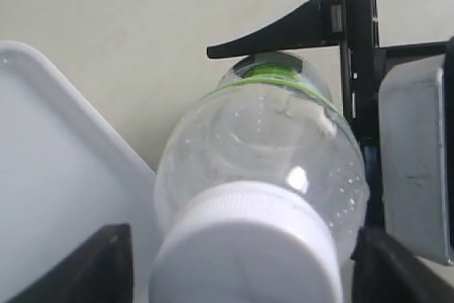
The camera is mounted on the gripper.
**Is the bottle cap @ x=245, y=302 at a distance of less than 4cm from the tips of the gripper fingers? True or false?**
true

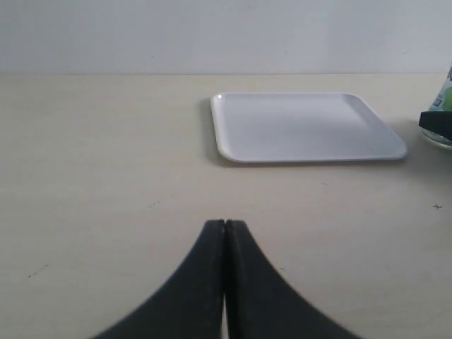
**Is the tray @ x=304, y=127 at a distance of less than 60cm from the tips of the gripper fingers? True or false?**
true

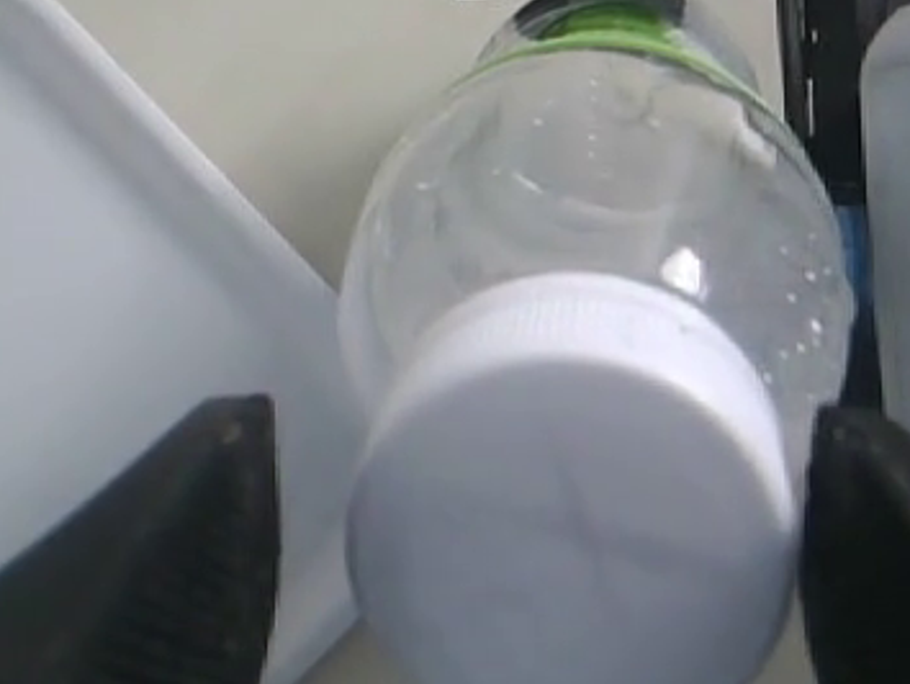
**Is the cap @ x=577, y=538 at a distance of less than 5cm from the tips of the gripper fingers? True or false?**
true

